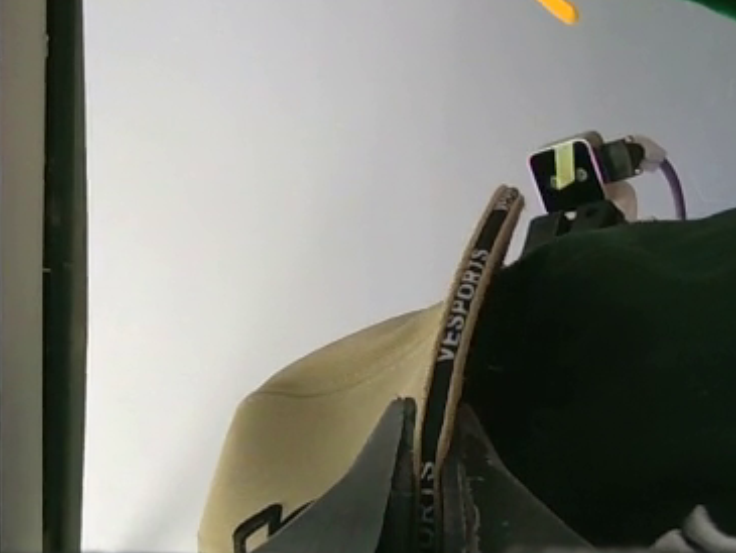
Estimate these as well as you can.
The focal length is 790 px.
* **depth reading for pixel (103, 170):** 0.900 m
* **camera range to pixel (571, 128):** 0.793 m
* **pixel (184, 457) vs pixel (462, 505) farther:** pixel (184, 457)
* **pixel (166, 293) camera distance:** 0.933 m
